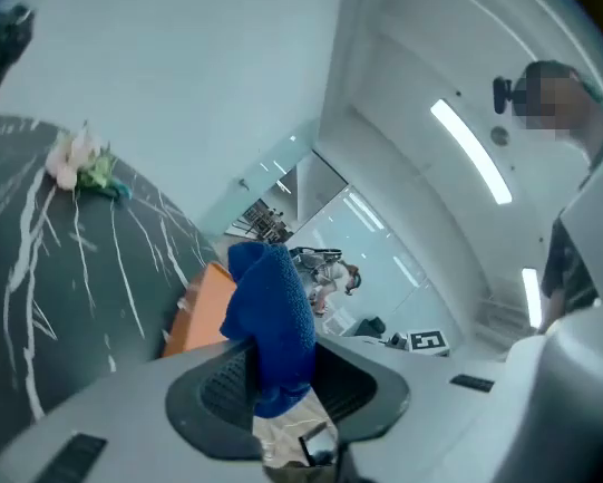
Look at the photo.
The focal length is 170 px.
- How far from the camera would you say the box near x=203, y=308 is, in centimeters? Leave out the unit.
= 25.3
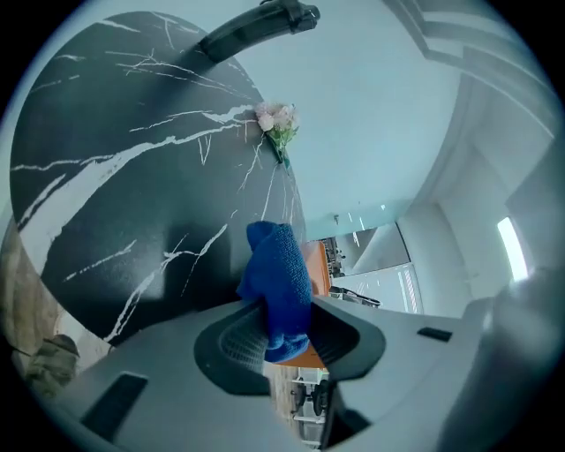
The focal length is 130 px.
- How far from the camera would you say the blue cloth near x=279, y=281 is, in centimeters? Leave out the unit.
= 8.1
